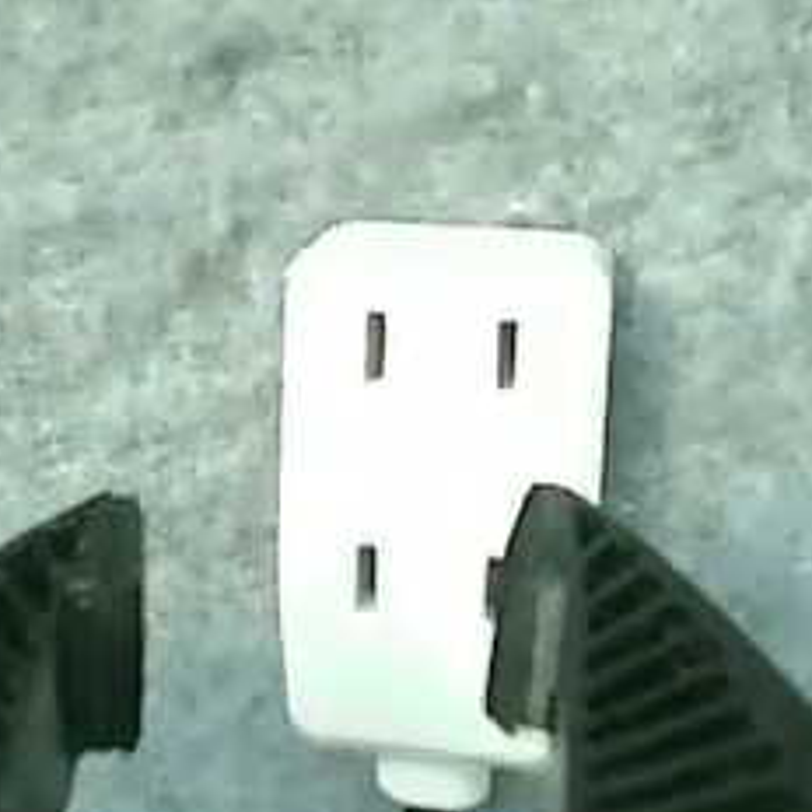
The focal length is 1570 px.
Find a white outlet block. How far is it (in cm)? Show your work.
Position in the image: (442, 421)
Endpoints: (425, 805), (452, 225)
Size in pixels = √((452 - 425)² + (805 - 225)²) = 581 px
Real size ≈ 5.9 cm
Distance = focal length × real size / size in pixels = 1570 × 5.9 / 581 = 15.9 cm
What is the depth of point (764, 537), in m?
0.164
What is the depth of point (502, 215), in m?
0.161
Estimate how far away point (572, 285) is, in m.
0.142
